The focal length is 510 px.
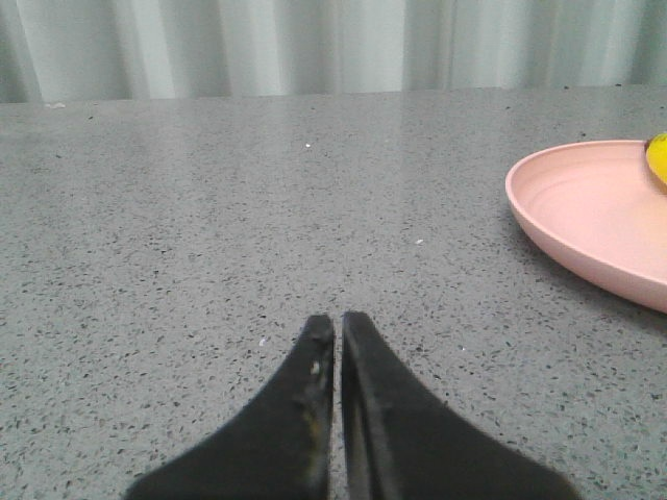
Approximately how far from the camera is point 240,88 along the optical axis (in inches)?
27.17

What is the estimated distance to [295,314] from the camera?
25.1 centimetres

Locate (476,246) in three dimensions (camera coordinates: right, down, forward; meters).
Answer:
(0.083, 0.010, 0.301)

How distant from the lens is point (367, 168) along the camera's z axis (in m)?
0.425

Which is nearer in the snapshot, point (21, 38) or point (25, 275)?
point (25, 275)

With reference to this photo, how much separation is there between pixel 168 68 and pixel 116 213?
1.208 feet

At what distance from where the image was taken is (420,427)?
6.8 centimetres

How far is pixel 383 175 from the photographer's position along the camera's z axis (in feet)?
1.342

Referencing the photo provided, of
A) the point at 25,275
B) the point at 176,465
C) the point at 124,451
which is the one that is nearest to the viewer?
the point at 176,465

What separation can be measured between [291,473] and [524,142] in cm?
45.9

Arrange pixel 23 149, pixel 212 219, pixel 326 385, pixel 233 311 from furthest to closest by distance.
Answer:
pixel 23 149 > pixel 212 219 > pixel 233 311 > pixel 326 385

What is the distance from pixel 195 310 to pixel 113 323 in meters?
0.038

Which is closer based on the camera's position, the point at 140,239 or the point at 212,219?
the point at 140,239

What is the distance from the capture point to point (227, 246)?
314mm

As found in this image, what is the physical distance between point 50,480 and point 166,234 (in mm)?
177

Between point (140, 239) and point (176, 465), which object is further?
point (140, 239)

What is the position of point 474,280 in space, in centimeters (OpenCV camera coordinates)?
(7.4, 2.7, 27.0)

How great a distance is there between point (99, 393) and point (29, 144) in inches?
15.84

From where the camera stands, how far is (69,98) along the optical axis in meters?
0.681

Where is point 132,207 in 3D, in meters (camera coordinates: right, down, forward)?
(-0.145, -0.016, 0.371)

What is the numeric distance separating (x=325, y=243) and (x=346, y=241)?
0.013m

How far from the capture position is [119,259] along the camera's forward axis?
0.304 m

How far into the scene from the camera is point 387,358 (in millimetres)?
92
